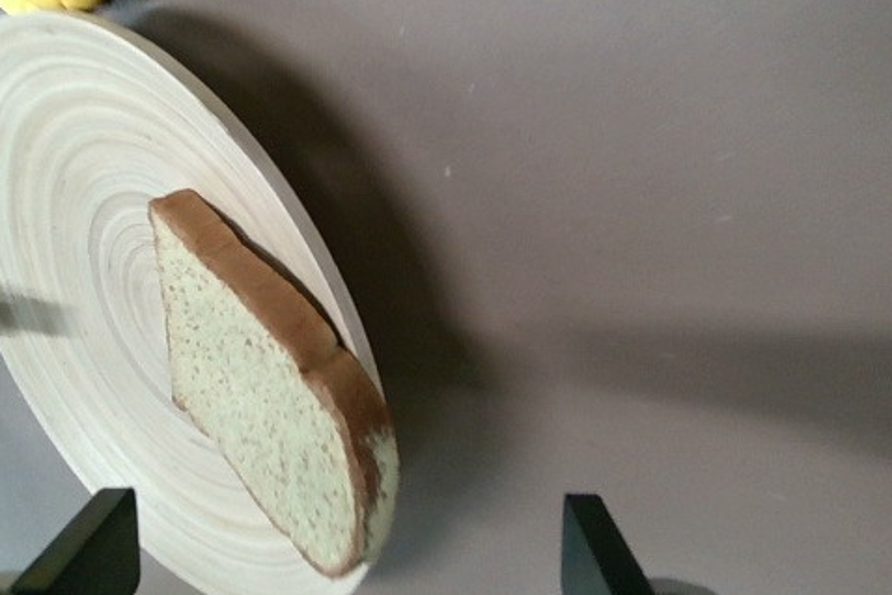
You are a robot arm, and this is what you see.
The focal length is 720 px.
[INFO] fingertip distance (the bread at (264, 377)): 9.0 centimetres
[INFO] left-right and up-down from the gripper axis to the pale round plate at (73, 122): Left: 13.0 centimetres, up: 9.5 centimetres
[INFO] end effector advance needed to reach the pale round plate at (73, 122): 15.9 centimetres
